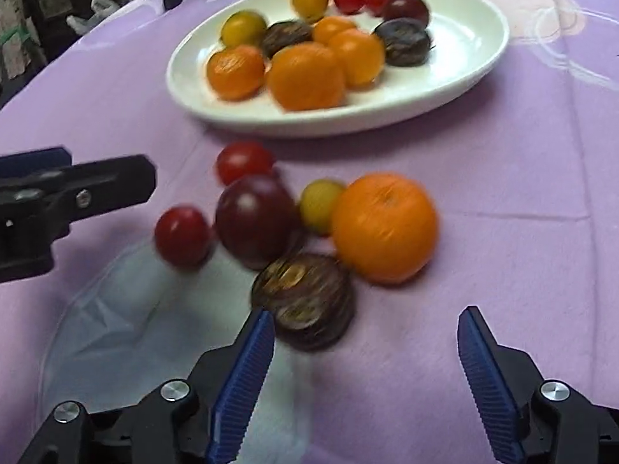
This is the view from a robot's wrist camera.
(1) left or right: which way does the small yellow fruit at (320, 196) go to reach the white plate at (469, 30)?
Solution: right
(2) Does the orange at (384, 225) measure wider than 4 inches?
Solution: Nope.
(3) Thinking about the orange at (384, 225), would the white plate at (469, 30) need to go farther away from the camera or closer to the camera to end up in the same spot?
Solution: closer
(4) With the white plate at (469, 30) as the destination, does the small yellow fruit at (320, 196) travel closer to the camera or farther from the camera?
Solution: farther
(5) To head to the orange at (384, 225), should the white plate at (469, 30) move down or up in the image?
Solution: down
